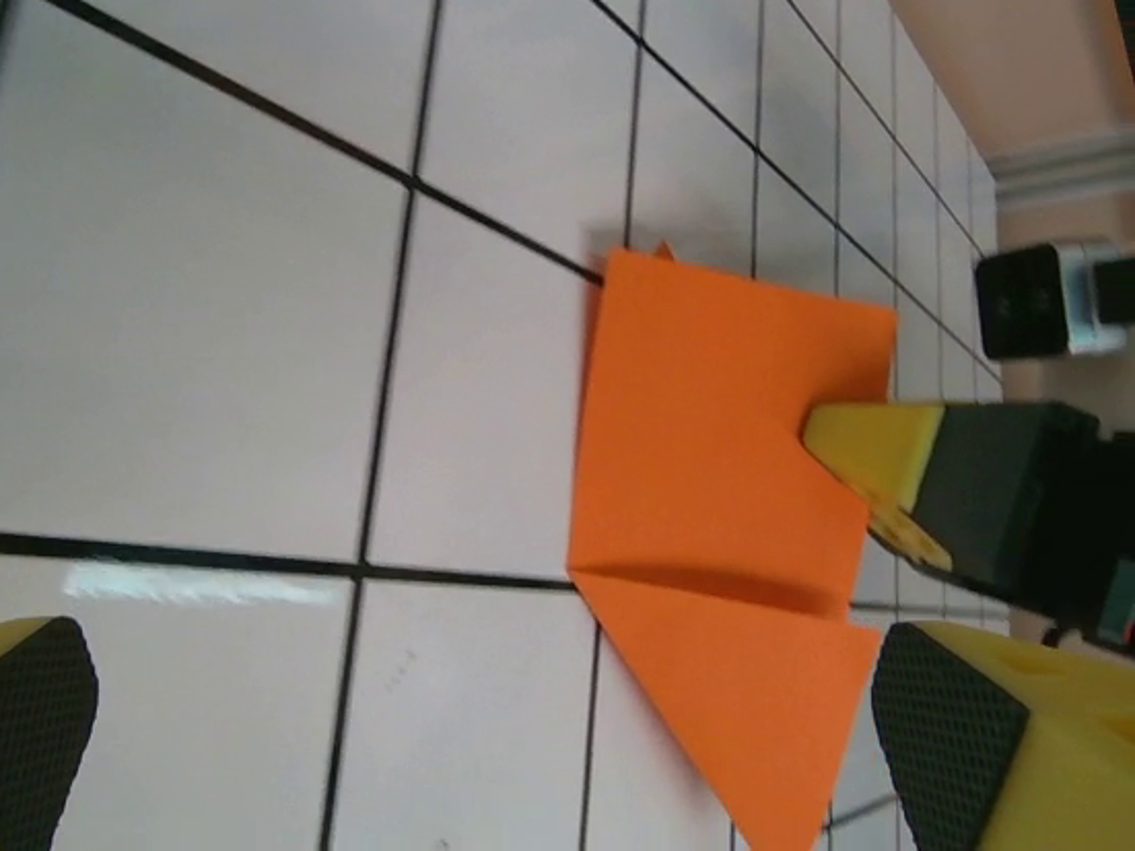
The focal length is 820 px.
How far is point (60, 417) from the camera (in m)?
0.147
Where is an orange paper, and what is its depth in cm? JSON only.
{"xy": [715, 540], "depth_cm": 26.5}
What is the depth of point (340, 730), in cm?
18.6
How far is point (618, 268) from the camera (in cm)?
26.8
